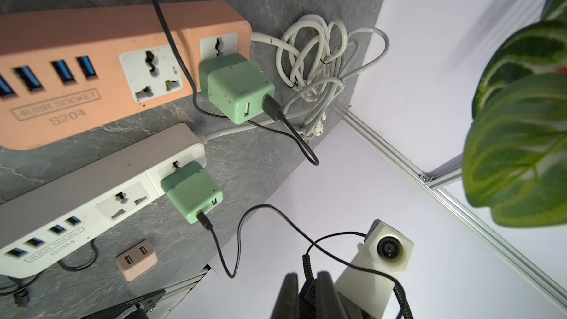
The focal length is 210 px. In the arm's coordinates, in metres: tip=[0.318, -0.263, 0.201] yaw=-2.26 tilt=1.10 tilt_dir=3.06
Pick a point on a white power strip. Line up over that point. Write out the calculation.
White power strip: pixel (57, 216)
Where the gripper would land: (110, 82)
Gap right in the picture ~ -0.094 m
Gap up in the picture ~ -0.051 m
Picture right, in the arm's axes = (cos(yaw), sin(yaw)) = (cos(-2.26), sin(-2.26)) = (-0.636, -0.772)
Picture up, in the arm's axes = (-sin(yaw), cos(yaw)) = (0.772, -0.636)
Move = gap right * picture right + gap up * picture up = -0.094 * (-0.636, -0.772) + (-0.051) * (0.772, -0.636) = (0.020, 0.105) m
New position = tip + move = (0.318, -0.263) + (0.020, 0.105) = (0.338, -0.158) m
Length of the move = sqrt(0.020**2 + 0.105**2) = 0.107 m
Lined up before moving (within 0.02 m)? 0.107 >= 0.02, so no
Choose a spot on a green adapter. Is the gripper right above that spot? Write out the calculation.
Green adapter: pixel (234, 85)
Where the gripper would land: (110, 82)
Gap right in the picture ~ 0.055 m
Gap up in the picture ~ -0.027 m
Picture right, in the arm's axes = (cos(yaw), sin(yaw)) = (cos(-2.26), sin(-2.26)) = (-0.636, -0.772)
Picture up, in the arm's axes = (-sin(yaw), cos(yaw)) = (0.772, -0.636)
Move = gap right * picture right + gap up * picture up = 0.055 * (-0.636, -0.772) + (-0.027) * (0.772, -0.636) = (-0.056, -0.025) m
New position = tip + move = (0.318, -0.263) + (-0.056, -0.025) = (0.262, -0.288) m
Length of the move = sqrt((-0.056)**2 + (-0.025)**2) = 0.061 m
Lined up (within 0.02 m)? 0.061 >= 0.02, so no
